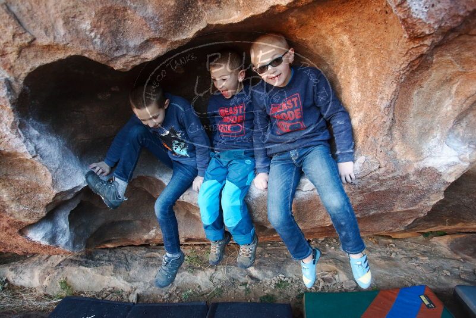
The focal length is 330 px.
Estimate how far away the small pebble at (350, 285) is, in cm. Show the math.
Opposite edges: (341, 285), (356, 285)
True size ~ 9.7 cm
Size in pixels = 356 - 341 = 15 px
Depth = focal length * true size / size in pixels = 330 * 9.7 / 15 = 213.4 cm
